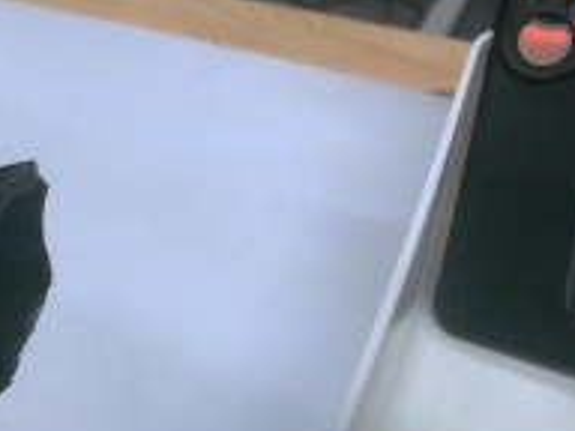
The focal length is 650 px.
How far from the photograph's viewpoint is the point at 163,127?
0.353 metres

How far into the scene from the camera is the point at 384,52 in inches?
17.36

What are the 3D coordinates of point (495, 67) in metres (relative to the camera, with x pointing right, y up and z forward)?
(0.072, 0.052, 0.227)

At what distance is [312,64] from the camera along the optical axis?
432 millimetres

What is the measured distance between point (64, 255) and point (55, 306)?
0.093ft

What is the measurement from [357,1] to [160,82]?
1424 mm

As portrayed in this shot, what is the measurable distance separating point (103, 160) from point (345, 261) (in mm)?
138

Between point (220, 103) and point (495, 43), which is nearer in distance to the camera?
point (495, 43)

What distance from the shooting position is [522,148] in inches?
8.96

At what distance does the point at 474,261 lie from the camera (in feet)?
0.791

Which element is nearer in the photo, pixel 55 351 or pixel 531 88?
pixel 531 88

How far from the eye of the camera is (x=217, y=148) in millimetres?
341

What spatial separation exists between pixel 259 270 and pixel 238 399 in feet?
0.197

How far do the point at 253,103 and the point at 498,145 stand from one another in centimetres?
17.2

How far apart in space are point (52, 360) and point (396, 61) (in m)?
0.291

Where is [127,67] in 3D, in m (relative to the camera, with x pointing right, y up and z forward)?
(-0.100, 0.092, 0.393)

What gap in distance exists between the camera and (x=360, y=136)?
0.348 metres

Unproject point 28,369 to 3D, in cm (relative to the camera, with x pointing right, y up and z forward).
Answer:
(-10.0, -5.9, 25.0)

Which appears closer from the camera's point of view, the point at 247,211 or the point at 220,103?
the point at 247,211

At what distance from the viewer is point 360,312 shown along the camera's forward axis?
27.1cm

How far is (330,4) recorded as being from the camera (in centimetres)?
168.9

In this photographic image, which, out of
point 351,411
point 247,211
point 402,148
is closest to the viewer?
point 351,411

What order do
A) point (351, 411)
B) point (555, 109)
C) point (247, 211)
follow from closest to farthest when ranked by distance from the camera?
point (351, 411) → point (555, 109) → point (247, 211)
